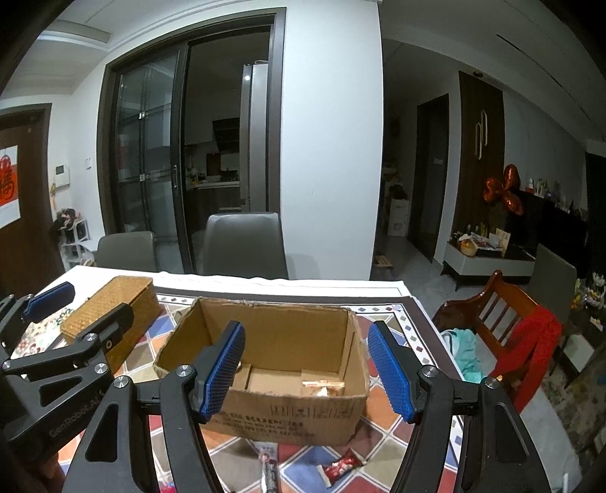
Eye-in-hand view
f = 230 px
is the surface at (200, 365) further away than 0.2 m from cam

No

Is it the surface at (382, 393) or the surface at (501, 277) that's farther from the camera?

surface at (501, 277)

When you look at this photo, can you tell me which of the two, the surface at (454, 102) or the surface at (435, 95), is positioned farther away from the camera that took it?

surface at (435, 95)

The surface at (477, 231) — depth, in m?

2.02

